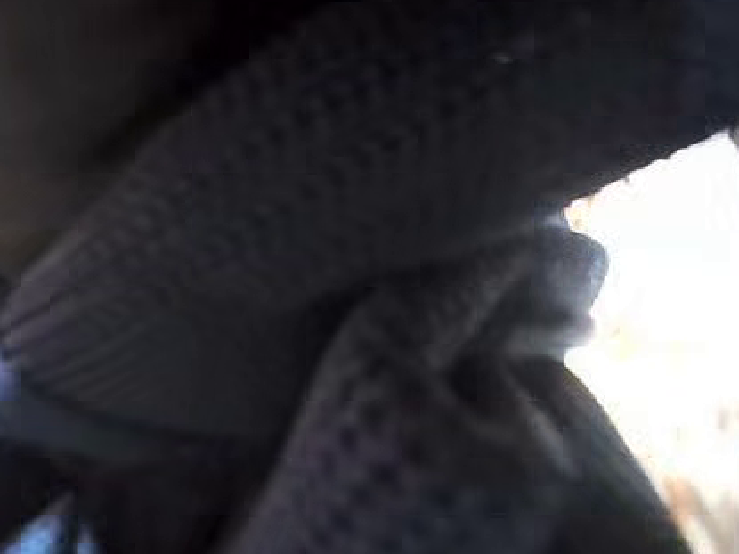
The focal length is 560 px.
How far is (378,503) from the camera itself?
0.047m

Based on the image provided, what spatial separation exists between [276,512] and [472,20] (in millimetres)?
47

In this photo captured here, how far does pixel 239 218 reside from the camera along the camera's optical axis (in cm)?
5.0

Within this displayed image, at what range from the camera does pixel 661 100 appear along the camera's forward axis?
51mm

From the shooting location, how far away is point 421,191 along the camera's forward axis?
0.051 meters

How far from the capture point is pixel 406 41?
47 mm

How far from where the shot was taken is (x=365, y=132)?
4.8 cm

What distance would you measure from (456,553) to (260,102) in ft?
0.133

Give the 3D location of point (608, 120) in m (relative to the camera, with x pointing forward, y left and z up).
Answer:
(0.051, -0.019, 0.013)

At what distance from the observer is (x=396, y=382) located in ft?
0.164

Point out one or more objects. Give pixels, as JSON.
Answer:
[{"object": "cloth", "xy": [414, 189]}]

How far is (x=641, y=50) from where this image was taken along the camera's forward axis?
49mm

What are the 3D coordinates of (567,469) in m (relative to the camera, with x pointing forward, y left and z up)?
(0.055, -0.018, -0.018)
